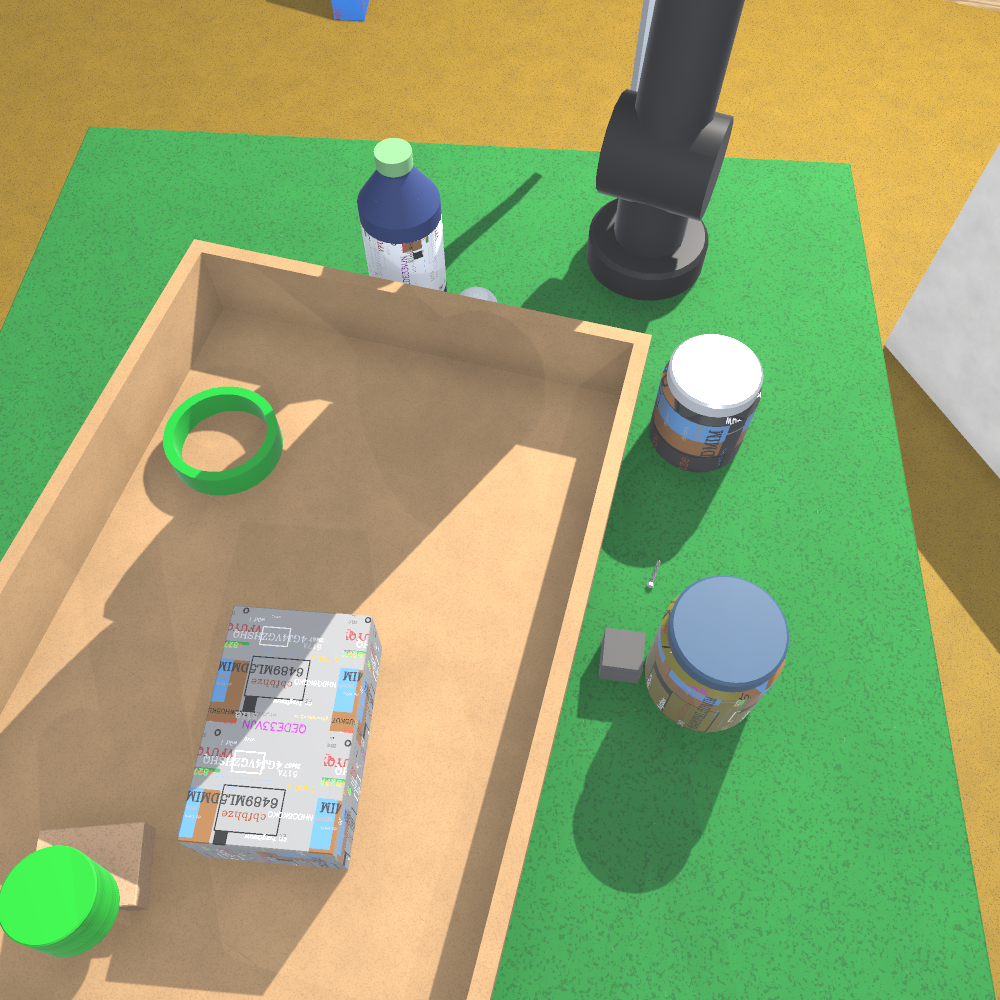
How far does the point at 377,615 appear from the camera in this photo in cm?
69.4

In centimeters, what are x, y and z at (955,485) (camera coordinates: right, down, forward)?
(87.8, -2.8, 176.2)

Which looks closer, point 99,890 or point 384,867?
point 99,890

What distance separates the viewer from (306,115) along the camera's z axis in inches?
90.05

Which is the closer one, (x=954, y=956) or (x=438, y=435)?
(x=954, y=956)

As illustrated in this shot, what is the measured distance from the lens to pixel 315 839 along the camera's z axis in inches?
21.75

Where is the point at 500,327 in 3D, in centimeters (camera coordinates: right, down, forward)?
(0.0, -14.3, 75.9)

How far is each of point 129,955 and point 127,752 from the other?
131 mm

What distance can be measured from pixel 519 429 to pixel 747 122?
72.45 inches

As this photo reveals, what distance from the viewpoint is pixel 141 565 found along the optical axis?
714 millimetres

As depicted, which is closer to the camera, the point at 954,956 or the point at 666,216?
the point at 954,956

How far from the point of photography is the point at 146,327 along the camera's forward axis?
29.10 inches

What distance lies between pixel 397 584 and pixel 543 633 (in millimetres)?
119

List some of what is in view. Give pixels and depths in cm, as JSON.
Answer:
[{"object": "block", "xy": [622, 655], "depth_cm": 65.1}, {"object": "cylinder", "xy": [58, 902], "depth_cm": 52.4}]

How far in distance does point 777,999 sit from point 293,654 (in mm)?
377

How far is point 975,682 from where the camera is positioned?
1.568 metres

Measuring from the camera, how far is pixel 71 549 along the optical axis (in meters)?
0.694

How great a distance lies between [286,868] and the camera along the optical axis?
605 mm
